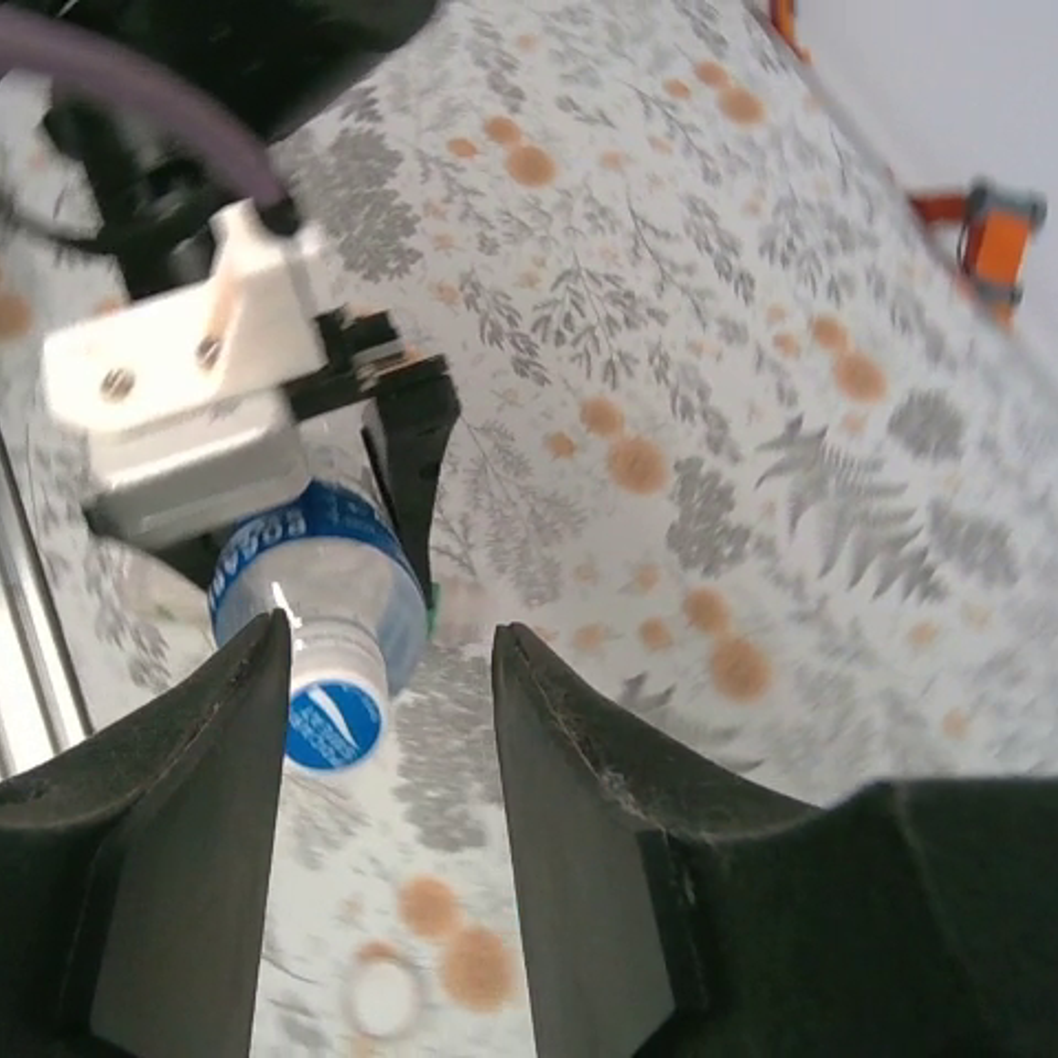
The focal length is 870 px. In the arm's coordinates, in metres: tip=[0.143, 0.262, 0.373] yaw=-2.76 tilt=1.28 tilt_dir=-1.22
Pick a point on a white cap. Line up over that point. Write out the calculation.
White cap: pixel (340, 671)
Where the gripper would land: (369, 705)
Offset right in the picture: about -0.007 m
Offset up in the picture: about 0.007 m
Picture right, in the arm's axes = (cos(yaw), sin(yaw)) = (cos(-2.76), sin(-2.76)) = (-0.928, -0.372)
Picture up, in the arm's axes = (-sin(yaw), cos(yaw)) = (0.372, -0.928)
Move = offset right * picture right + offset up * picture up = -0.007 * (-0.928, -0.372) + 0.007 * (0.372, -0.928) = (0.009, -0.004) m
Goal = tip + move = (0.143, 0.262) + (0.009, -0.004) = (0.152, 0.258) m
Distance to move = sqrt(0.009^2 + (-0.004)^2) = 0.010 m
Lined up before the move (within 0.02 m)? 0.010 < 0.02, so yes
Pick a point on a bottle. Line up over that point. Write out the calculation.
Bottle: pixel (320, 560)
Where the gripper would land: (369, 705)
Offset right in the picture: about -0.012 m
Offset up in the picture: about 0.043 m
Picture right, in the arm's axes = (cos(yaw), sin(yaw)) = (cos(-2.76), sin(-2.76)) = (-0.928, -0.372)
Picture up, in the arm's axes = (-sin(yaw), cos(yaw)) = (0.372, -0.928)
Move = offset right * picture right + offset up * picture up = -0.012 * (-0.928, -0.372) + 0.043 * (0.372, -0.928) = (0.027, -0.035) m
Goal = tip + move = (0.143, 0.262) + (0.027, -0.035) = (0.170, 0.227) m
Distance to move = sqrt(0.027^2 + (-0.035)^2) = 0.044 m
Lined up before the move (within 0.02 m)? 0.044 >= 0.02, so no
